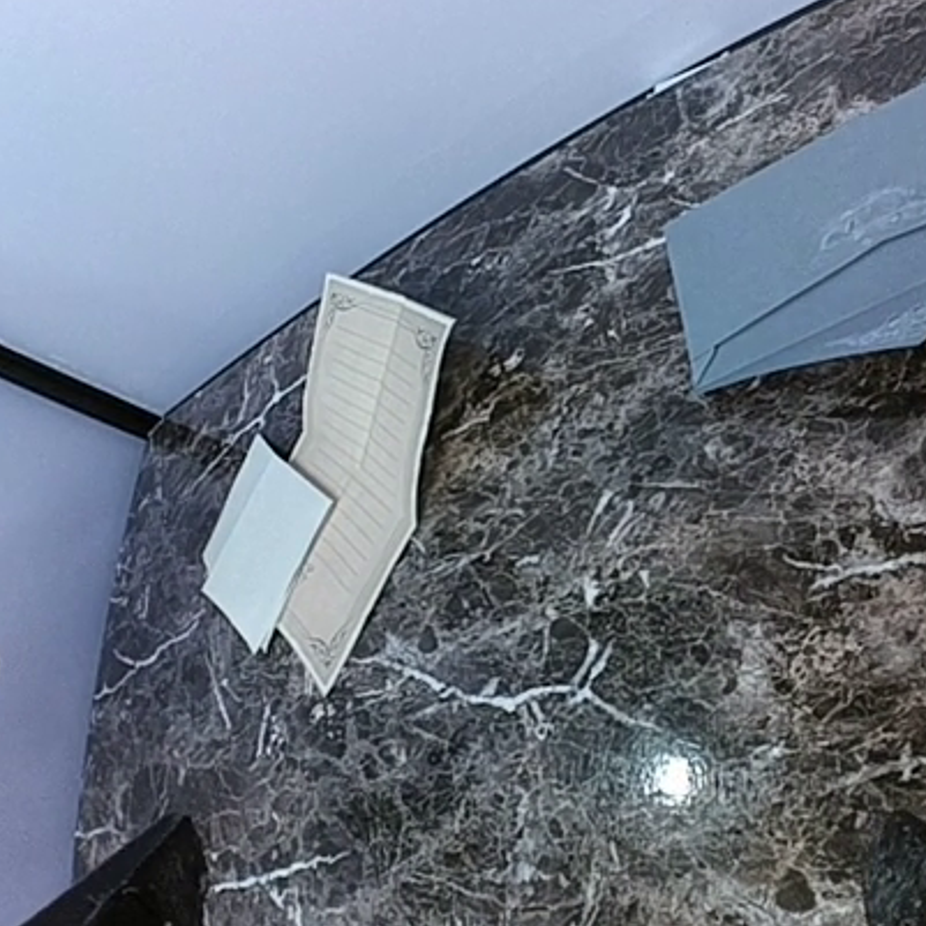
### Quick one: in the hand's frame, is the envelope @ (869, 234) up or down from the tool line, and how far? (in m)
You'd move 0.041 m up.

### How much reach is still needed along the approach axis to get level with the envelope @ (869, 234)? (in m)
Roughly 0.281 m ahead of the tips.

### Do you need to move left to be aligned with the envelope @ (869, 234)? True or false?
false

